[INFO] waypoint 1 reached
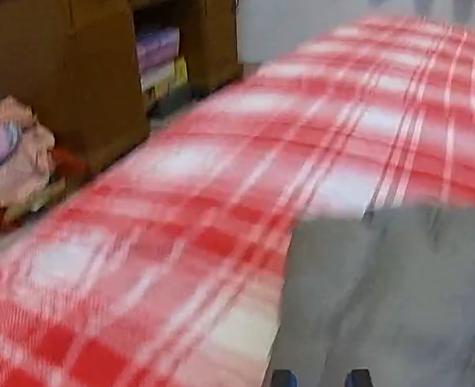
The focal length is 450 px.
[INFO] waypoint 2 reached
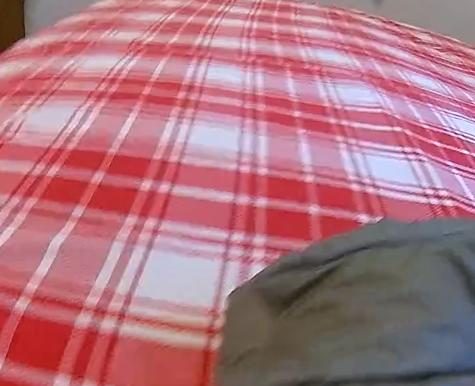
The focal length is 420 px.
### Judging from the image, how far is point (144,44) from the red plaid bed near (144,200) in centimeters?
They're about 39.9 cm apart.

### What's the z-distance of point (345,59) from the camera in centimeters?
Depth: 65.0 cm.

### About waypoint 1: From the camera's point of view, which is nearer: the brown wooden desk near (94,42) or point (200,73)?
The nearer one is the brown wooden desk near (94,42).

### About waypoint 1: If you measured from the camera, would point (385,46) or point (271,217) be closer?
Point (271,217) is closest.

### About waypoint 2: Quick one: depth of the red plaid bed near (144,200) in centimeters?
Somewhere near 29.1 cm.

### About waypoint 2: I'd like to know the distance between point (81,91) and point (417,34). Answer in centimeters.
Close to 97.8 cm.

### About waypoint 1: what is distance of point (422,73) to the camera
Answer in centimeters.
That's 66.5 cm.

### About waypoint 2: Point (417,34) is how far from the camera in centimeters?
That's 105.5 cm.

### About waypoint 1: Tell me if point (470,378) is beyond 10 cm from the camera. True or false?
true

